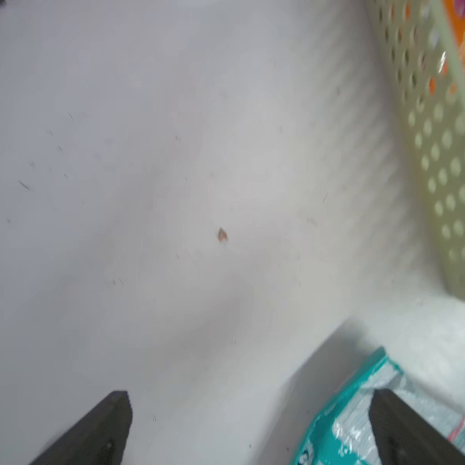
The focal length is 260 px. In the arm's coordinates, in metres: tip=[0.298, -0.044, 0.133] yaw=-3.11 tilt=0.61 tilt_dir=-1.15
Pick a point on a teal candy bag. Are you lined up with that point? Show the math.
Teal candy bag: pixel (340, 441)
Going straight down, the gripper lands at: (276, 330)
Error right in the image ≈ 0.044 m
Error up in the image ≈ -0.066 m
Image right, in the arm's axes = (cos(yaw), sin(yaw)) = (cos(-3.11), sin(-3.11)) = (-1.000, -0.032)
Image up, in the arm's axes = (-sin(yaw), cos(yaw)) = (0.032, -1.000)
Move = error right · image right + error up · image up = 0.044 · (-1.000, -0.032) + (-0.066) · (0.032, -1.000) = (-0.046, 0.065) m
Goal = tip + move = (0.298, -0.044) + (-0.046, 0.065) = (0.252, 0.021) m
Distance to move = √((-0.046)² + 0.065²) = 0.080 m
Lined up (within 0.02 m)? 0.080 ≥ 0.02, so no
